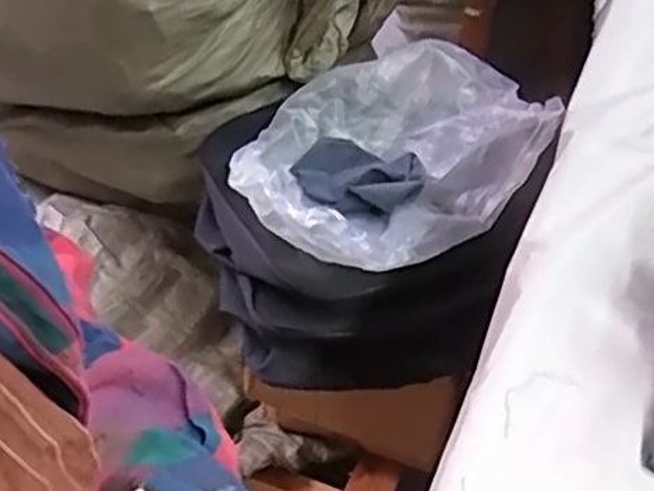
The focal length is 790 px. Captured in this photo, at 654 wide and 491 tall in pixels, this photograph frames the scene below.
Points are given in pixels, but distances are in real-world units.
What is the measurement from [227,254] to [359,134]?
0.26m

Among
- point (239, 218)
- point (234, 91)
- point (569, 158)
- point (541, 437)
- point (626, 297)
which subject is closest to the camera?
point (541, 437)

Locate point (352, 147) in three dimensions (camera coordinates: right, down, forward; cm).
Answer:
(3.5, -13.5, 109.1)

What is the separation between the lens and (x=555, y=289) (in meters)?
0.55

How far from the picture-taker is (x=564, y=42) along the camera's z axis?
57.75 inches

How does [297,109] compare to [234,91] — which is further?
[234,91]

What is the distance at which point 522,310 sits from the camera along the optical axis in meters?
0.54

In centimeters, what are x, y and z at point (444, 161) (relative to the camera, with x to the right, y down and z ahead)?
(15.4, -11.1, 103.7)

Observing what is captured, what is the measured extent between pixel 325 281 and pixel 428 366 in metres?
0.18

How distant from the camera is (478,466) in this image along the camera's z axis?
0.43 m

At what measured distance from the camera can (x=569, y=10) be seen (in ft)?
4.67

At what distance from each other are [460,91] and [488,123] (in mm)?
122

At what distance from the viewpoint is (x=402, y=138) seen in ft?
3.66

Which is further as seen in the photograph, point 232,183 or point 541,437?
point 232,183

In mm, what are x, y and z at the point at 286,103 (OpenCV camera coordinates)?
(-56, -195, 1095)

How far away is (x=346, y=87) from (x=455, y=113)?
15.8 centimetres

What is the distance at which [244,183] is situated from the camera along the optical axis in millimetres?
1001

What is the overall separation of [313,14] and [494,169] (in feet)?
1.33

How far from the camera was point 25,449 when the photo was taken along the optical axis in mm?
200

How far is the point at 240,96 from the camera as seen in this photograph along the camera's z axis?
1.29 m

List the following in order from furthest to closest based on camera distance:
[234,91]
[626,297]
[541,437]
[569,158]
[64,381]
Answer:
[234,91]
[569,158]
[626,297]
[541,437]
[64,381]

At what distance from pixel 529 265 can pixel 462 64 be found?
62.4 centimetres

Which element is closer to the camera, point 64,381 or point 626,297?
point 64,381
